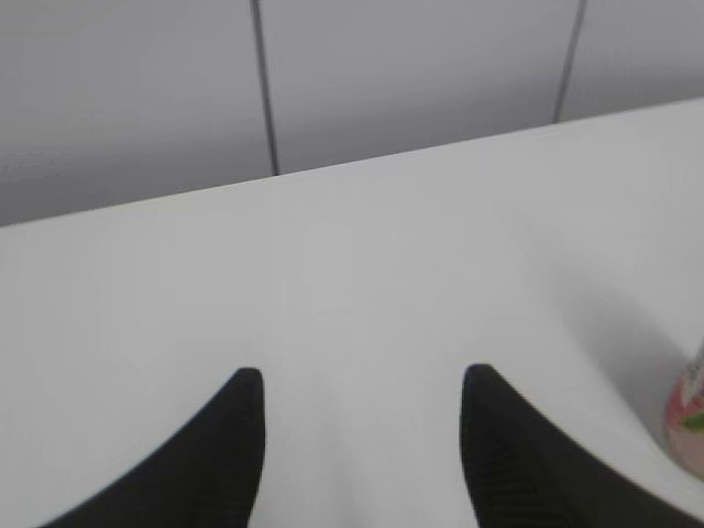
(1) Estimate the distance between the camera and the point at (x=13, y=129). Report lengths in centimeters.
Solution: 57.2
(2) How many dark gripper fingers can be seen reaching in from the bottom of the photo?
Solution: Two fingers
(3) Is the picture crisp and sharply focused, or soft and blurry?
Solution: The picture is soft and somewhat blurry, with little fine detail.
(4) Which is farther away in this picture, the point at (x=688, y=410) or the point at (x=129, y=149)?
Solution: point at (x=129, y=149)
(5) Not the pixel distance, the real one: how far is the point at (x=129, y=149) from the point at (x=688, y=410) (centimeters)?
Solution: 57.4
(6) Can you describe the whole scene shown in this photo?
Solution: A plain, pale surface fills most of the view, with a grey panelled backdrop divided by dark vertical lines behind it. Two dark gripper fingers reach in from the bottom edge. At the right edge, part of a rounded object with red, pale and green colouring is visible, and a soft shadow lies beside it.
(7) Estimate how far from the lens the point at (x=55, y=317) is. Report lengths in centimeters.
Solution: 43.2
